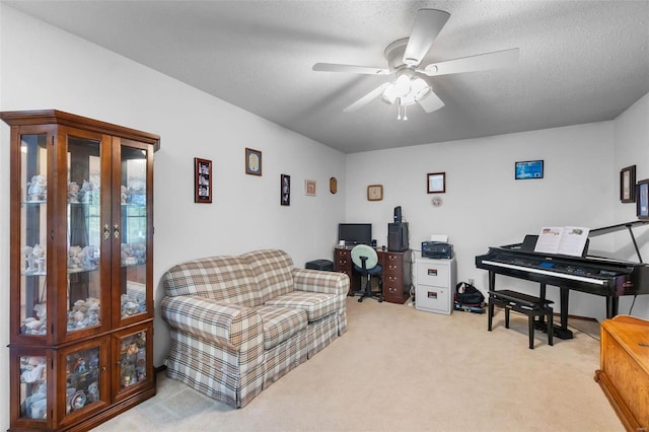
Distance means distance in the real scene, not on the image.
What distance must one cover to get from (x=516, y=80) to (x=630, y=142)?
1.73 meters

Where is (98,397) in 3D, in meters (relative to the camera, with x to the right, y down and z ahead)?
(-1.39, 1.11, 1.76)

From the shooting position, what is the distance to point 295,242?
3.94m

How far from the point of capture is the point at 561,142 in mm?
3646

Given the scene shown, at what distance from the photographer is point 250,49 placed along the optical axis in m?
1.96

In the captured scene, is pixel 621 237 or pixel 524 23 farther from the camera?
pixel 621 237

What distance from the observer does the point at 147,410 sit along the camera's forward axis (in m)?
1.88

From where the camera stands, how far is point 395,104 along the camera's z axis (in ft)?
9.32

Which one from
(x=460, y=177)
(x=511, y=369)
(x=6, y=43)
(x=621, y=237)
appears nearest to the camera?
(x=6, y=43)

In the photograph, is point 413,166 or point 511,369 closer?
point 511,369

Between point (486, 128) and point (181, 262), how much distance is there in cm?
386

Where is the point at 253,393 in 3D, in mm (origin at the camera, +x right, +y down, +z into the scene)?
(-497, 1237, 1993)

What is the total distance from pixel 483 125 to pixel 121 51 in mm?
3736

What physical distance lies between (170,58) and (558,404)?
366 centimetres

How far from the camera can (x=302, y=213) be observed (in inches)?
161

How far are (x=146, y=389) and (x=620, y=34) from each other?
3.84 m

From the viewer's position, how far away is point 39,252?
1623 mm

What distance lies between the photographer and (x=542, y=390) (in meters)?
2.10

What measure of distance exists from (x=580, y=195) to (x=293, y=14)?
400 centimetres

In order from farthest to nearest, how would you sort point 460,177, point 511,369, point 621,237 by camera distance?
point 460,177
point 621,237
point 511,369

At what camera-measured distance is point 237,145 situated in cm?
308

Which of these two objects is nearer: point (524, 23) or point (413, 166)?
point (524, 23)

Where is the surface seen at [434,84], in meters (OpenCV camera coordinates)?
(0.93, -1.11, 2.42)
